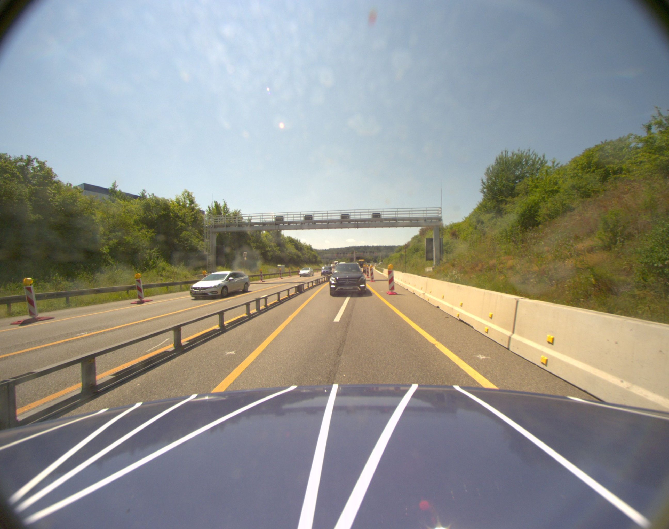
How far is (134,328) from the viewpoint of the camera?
23.7 feet

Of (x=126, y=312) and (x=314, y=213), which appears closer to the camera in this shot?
(x=126, y=312)

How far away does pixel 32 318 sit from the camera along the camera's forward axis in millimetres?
9669

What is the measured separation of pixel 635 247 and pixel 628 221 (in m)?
2.98

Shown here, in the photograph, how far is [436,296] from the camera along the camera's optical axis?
8.54m

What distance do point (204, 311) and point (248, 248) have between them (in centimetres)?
3514

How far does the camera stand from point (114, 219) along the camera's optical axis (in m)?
21.9

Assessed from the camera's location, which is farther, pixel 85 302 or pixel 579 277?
pixel 85 302

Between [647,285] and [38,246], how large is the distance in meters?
29.3

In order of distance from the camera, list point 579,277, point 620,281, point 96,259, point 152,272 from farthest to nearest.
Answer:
1. point 152,272
2. point 96,259
3. point 579,277
4. point 620,281

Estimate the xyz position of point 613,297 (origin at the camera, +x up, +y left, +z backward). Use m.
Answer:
(-0.88, -8.04, -6.79)

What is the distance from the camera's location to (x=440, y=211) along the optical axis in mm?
24432

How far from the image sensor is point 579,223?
12508 millimetres

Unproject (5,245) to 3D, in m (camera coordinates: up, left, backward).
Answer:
(1.27, 19.44, -13.81)

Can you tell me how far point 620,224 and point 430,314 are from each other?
30.9 ft

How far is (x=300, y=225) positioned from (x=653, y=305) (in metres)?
24.4

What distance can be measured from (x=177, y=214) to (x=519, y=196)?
128ft

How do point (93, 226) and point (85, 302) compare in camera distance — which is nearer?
point (85, 302)

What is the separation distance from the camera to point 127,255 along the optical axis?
2133 cm

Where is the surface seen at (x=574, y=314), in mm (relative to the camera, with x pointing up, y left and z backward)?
(-1228, -6146, -6059)

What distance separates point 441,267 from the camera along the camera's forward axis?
70.6 ft

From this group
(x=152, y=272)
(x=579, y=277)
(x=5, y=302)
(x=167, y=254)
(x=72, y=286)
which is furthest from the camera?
(x=167, y=254)

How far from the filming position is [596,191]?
1441 centimetres
